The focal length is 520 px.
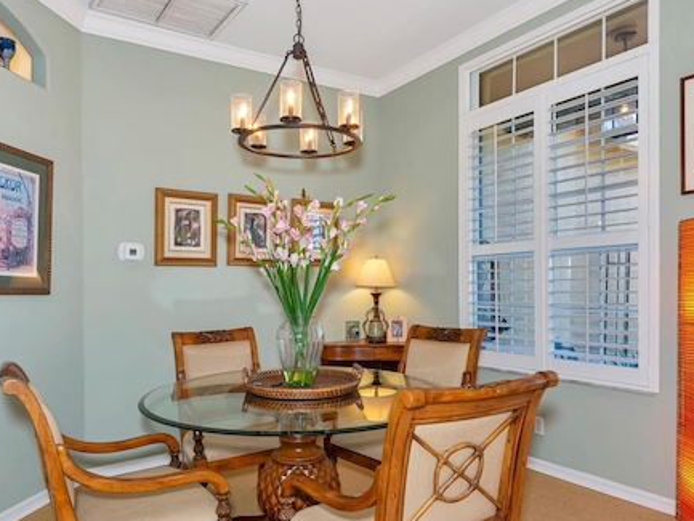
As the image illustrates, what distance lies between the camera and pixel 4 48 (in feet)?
9.10

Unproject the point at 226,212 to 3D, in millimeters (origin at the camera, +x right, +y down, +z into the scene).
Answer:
(-905, -351, 3864)

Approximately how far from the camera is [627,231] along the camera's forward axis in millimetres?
3085

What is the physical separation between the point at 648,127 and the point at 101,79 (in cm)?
327

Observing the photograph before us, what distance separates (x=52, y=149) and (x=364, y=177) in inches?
99.0

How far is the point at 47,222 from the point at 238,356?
1355 mm

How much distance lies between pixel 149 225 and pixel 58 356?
3.44ft

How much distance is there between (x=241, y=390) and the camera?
2372 millimetres

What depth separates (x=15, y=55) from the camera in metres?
2.98

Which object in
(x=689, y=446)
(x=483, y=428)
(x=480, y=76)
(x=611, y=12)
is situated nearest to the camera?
(x=483, y=428)

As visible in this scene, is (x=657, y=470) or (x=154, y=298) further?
(x=154, y=298)

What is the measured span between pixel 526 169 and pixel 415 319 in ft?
4.72

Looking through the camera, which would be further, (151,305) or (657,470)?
(151,305)

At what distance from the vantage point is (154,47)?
3598mm

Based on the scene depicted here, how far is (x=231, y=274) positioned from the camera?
386 centimetres

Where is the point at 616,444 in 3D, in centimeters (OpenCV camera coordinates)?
(154, 107, 307)

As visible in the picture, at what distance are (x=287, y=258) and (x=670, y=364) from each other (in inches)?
83.1

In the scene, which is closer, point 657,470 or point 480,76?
point 657,470

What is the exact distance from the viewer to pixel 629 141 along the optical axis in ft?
10.2

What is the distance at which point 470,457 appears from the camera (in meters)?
1.40

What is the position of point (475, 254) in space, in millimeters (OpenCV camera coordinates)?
(927, -35, 3936)

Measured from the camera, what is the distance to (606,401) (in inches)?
123

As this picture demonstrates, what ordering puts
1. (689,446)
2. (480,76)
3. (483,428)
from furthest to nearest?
(480,76) → (689,446) → (483,428)
